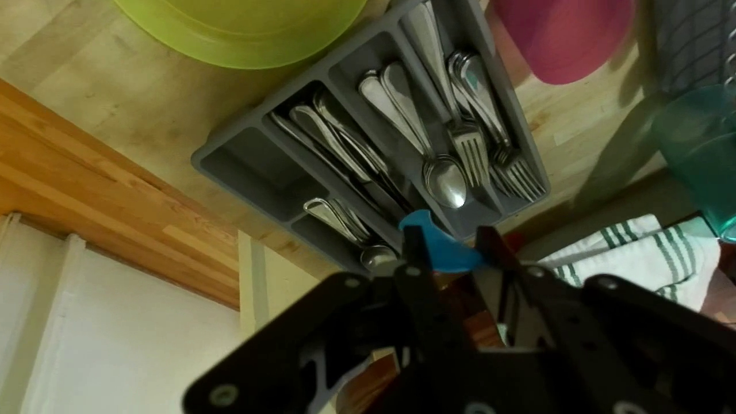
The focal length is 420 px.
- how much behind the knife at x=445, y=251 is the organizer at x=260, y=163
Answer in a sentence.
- Depth difference is 253 millimetres.
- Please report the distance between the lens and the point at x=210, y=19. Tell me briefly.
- About 309 millimetres.
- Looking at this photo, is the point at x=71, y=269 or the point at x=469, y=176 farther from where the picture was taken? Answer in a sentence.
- The point at x=71, y=269 is deeper.
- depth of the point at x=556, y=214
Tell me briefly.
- Roughly 613 millimetres.
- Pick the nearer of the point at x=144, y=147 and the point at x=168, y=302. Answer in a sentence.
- The point at x=144, y=147 is closest.
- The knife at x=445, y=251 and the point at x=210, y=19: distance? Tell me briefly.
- Best guess: 259 millimetres.
